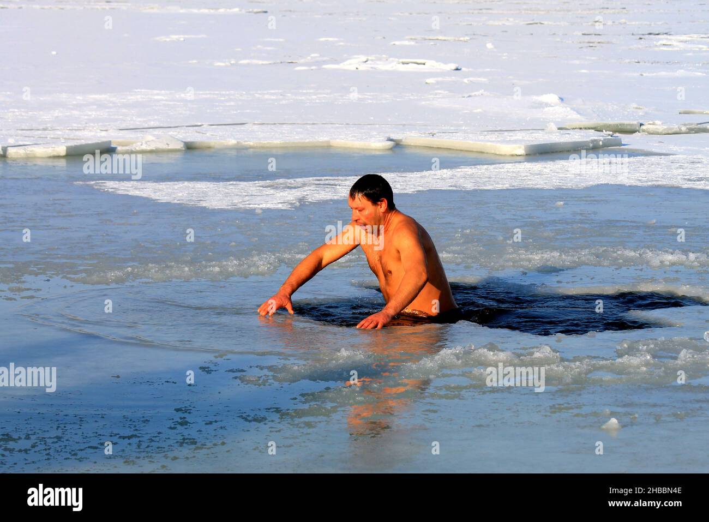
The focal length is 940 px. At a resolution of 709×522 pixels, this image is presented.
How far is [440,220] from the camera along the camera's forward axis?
24.8 feet

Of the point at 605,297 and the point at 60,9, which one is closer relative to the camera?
the point at 605,297

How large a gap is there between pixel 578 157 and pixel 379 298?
6.18m

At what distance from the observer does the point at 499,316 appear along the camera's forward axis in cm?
519

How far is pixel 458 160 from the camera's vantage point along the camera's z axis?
1088 centimetres

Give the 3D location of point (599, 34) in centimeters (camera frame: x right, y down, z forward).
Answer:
(778, -720, 2994)

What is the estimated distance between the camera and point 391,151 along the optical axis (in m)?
11.5

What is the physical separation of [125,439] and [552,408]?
5.18ft

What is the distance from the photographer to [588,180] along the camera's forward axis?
954 cm

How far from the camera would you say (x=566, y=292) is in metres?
5.69

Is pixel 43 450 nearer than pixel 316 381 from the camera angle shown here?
Yes

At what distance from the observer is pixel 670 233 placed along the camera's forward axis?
23.3 ft

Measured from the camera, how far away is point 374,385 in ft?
12.6

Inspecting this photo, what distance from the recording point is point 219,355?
4.29 metres

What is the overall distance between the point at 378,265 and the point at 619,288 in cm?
154

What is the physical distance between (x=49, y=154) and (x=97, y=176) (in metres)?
1.37

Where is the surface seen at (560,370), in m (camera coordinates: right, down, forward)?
(0.88, 0.47, 4.02)

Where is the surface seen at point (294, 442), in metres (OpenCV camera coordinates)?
(-0.20, 0.61, 3.19)

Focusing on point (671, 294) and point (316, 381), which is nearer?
point (316, 381)

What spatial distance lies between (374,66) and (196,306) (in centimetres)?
1620
